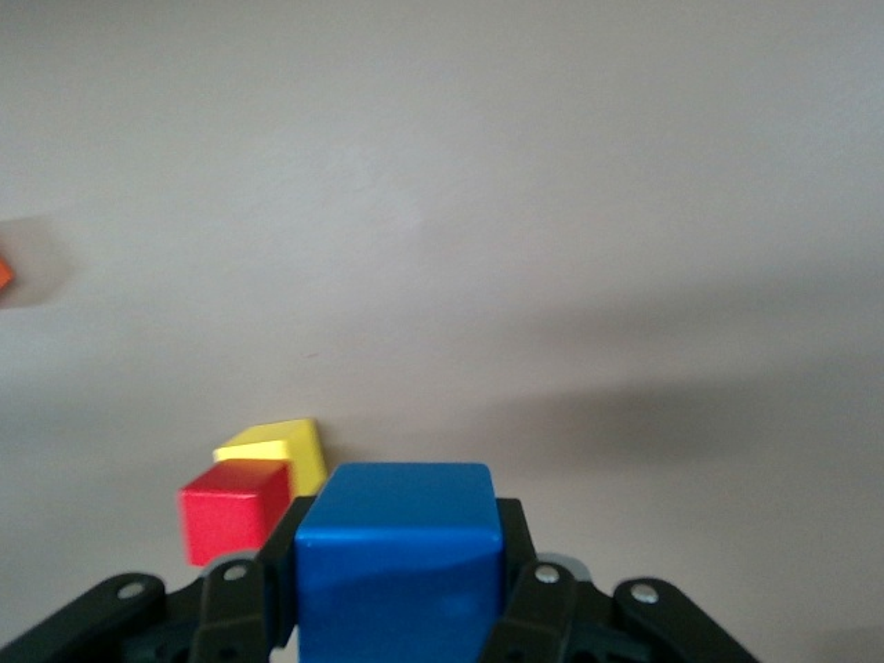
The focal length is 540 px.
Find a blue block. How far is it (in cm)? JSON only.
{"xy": [401, 539], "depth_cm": 12.7}
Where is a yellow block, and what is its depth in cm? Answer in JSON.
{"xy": [286, 441], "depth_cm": 35.3}
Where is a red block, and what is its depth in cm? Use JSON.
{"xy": [231, 507], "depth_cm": 30.6}
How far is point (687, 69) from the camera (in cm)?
31.9
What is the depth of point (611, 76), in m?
0.326
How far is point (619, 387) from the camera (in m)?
0.356
